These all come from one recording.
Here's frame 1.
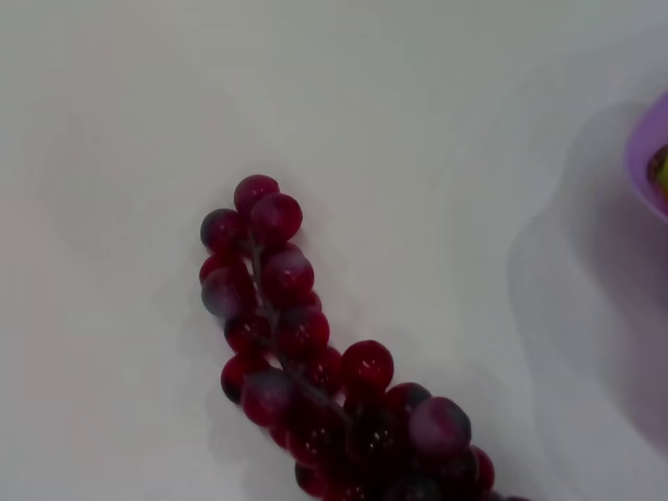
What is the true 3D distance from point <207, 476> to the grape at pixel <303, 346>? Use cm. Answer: 5.2
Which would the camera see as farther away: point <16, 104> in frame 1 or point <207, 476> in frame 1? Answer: point <16, 104> in frame 1
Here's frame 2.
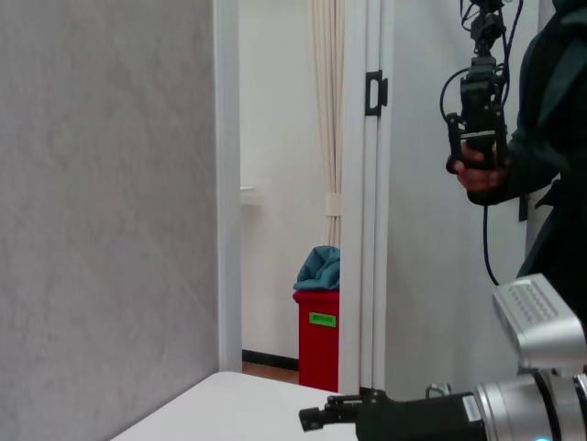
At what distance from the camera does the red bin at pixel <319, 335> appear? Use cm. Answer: 182.1
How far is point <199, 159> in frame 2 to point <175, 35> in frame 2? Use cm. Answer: 18.1
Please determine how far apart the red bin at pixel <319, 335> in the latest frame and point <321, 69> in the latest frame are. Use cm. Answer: 98.7
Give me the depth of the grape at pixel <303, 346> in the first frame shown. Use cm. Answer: 19.8
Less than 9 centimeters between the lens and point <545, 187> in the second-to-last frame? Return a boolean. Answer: False
